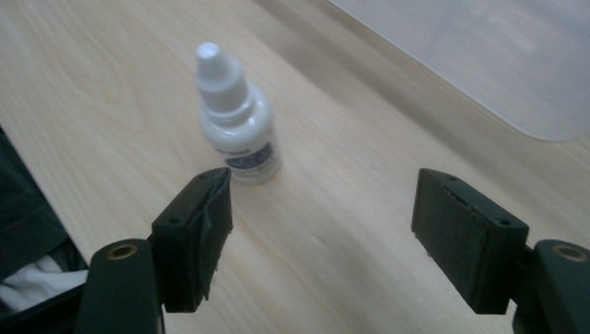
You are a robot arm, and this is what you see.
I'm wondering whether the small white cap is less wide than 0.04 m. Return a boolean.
true
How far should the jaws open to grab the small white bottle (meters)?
Roughly 0.03 m.
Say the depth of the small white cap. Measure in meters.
Maybe 0.10 m.
